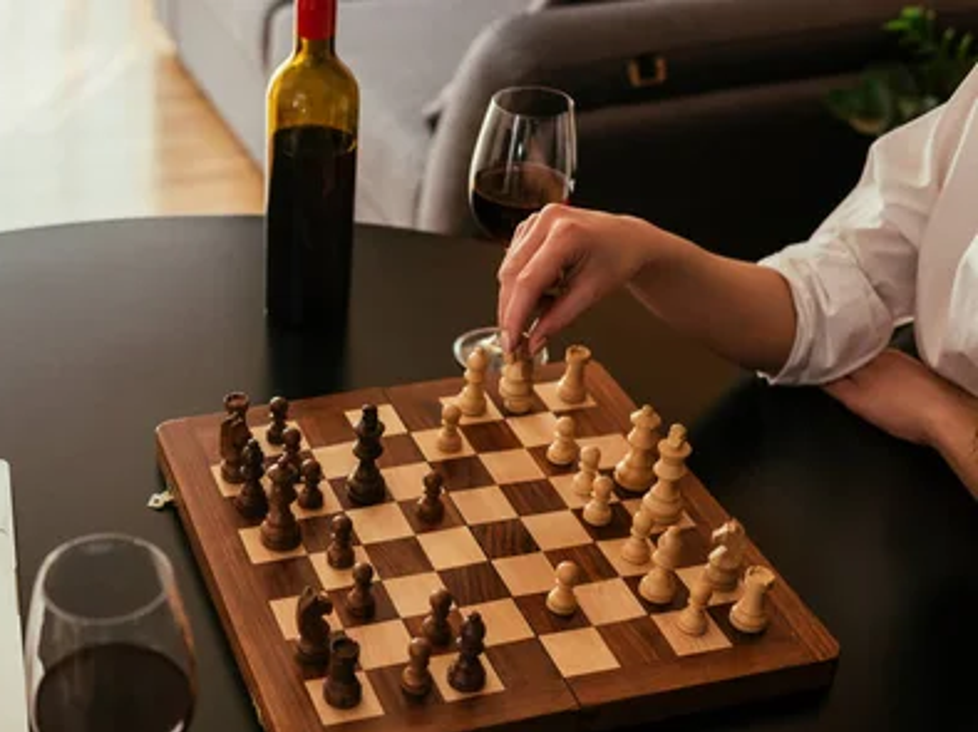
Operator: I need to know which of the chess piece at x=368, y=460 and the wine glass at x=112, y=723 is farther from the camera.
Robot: I think the chess piece.
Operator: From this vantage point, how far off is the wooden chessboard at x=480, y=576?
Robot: 1.36 m, roughly.
